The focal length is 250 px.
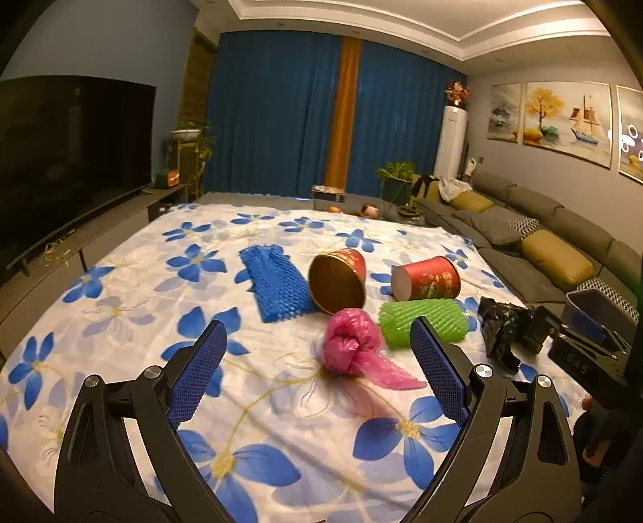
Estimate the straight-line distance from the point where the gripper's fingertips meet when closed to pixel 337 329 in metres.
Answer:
0.081

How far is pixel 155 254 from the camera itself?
35.0 cm

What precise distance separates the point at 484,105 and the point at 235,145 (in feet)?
11.412

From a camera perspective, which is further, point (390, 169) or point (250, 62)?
point (250, 62)

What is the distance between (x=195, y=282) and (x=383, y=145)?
129.21 inches

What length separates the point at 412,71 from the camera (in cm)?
252.1

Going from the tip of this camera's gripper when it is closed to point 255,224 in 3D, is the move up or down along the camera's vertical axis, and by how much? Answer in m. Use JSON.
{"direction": "up", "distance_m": 0.104}

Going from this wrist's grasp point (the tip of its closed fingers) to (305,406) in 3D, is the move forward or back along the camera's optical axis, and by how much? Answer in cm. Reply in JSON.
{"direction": "forward", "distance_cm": 4.3}

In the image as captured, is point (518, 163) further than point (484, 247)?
Yes

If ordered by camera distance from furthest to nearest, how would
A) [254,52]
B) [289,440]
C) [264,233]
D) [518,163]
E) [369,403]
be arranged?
[254,52] > [518,163] > [264,233] > [369,403] > [289,440]

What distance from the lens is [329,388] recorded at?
0.194 meters

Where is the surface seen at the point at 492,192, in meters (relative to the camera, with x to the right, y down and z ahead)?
(1.904, -0.697, 2.127)

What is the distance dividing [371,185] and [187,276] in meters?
3.231

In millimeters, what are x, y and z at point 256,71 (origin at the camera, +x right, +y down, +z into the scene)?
(-820, -2451, 2501)

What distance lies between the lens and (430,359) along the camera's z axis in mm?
88

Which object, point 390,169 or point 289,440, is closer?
point 289,440

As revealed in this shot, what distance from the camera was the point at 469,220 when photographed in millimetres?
1809

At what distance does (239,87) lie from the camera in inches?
101.86

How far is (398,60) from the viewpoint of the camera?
8.072 feet

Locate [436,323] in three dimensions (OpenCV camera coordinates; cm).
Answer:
(13.5, 7.7, 25.0)

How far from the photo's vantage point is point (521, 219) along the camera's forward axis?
1.557 meters

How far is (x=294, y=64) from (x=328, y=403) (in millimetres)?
3526

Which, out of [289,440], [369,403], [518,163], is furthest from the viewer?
[518,163]

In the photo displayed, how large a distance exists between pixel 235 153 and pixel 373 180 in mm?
1917

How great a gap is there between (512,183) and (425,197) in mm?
1076

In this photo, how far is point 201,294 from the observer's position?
28.4 cm

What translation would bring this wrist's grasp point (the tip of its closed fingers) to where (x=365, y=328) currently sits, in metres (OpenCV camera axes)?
(0.039, 0.025, 0.066)
